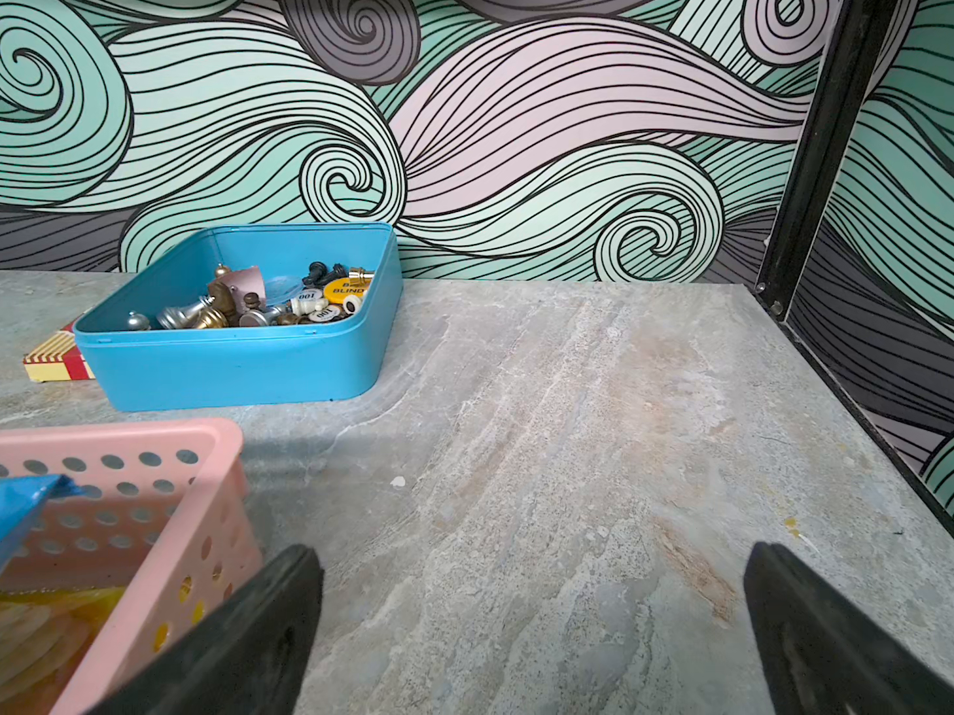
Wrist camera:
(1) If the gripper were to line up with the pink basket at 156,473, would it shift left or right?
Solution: Left.
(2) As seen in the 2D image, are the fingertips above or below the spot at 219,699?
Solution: Above.
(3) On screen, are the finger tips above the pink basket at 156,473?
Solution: No.
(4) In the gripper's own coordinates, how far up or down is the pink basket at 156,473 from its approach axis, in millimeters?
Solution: 53 millimetres down.
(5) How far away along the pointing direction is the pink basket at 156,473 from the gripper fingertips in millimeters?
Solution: 78 millimetres.
